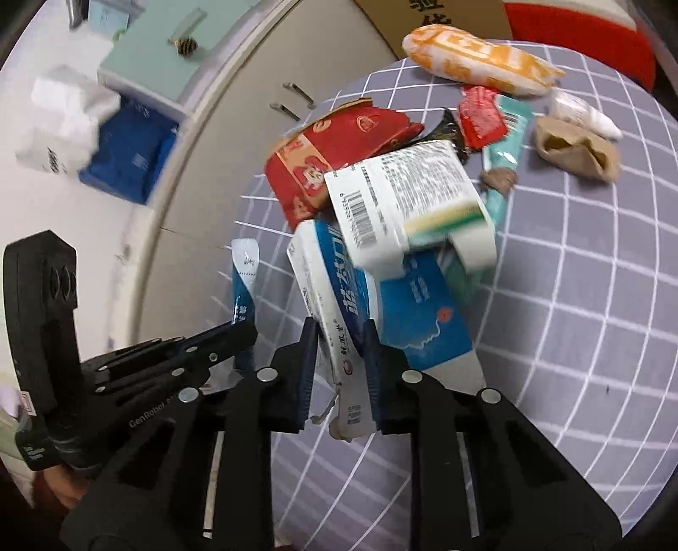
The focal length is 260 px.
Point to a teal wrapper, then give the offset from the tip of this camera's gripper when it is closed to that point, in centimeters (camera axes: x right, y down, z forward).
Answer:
(504, 156), offset (10.3, -10.3, 0.4)

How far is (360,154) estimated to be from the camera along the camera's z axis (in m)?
0.165

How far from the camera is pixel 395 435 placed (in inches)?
5.59

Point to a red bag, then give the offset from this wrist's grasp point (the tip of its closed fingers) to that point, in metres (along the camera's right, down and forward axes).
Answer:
(334, 148), offset (-0.005, -0.117, 0.045)

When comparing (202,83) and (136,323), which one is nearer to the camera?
(136,323)

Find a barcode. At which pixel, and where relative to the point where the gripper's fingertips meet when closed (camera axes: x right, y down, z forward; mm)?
(360, 220), offset (9, -57, -1)

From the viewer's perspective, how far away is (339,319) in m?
0.118

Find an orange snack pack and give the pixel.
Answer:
(479, 55)

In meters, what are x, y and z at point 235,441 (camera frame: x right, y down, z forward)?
(-0.026, 0.044, 0.049)

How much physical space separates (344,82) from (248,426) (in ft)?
2.740

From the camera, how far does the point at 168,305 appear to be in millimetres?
456

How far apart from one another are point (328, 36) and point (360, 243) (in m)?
0.770

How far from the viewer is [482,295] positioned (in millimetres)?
136

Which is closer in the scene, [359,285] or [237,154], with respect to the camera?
[359,285]

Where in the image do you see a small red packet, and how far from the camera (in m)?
(481, 116), 0.139 m

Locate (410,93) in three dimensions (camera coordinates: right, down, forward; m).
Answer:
(0.064, -0.155, 0.199)

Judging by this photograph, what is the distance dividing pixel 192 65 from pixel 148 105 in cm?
14.4

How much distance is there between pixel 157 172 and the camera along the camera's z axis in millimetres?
491

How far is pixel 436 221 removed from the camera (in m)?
0.118

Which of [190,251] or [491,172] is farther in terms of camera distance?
[190,251]

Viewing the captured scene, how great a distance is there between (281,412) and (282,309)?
0.166m

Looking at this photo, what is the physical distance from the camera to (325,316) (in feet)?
0.381
